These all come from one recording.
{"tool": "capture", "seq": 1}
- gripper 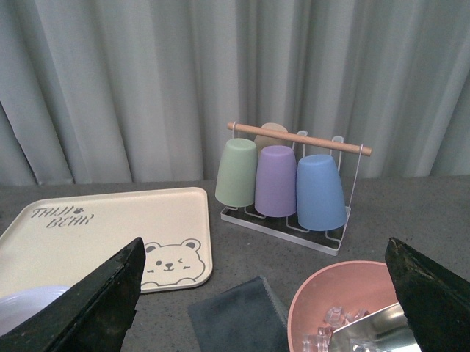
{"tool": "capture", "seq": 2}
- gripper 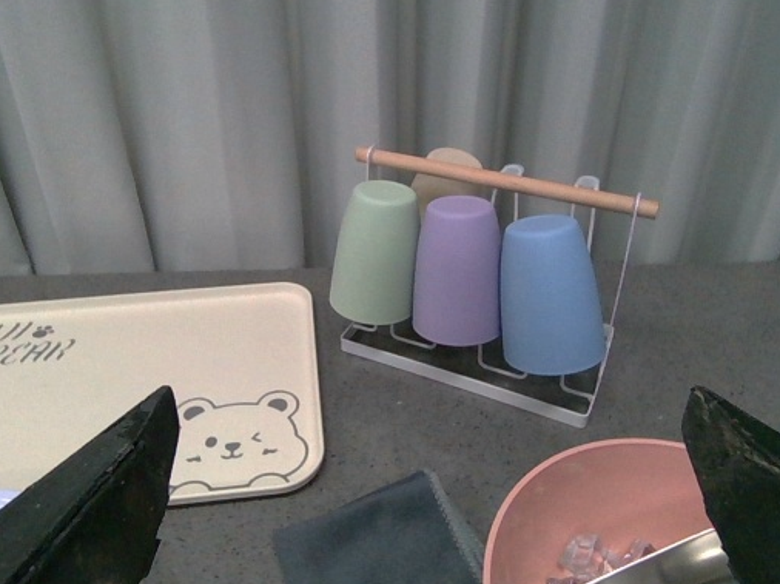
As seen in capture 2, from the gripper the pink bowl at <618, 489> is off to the right.
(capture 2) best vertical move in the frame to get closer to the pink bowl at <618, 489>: down
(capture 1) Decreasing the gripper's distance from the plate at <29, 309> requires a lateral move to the left.
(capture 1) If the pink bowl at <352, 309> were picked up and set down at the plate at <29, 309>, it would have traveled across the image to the left.
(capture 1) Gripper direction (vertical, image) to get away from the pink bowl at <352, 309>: up.
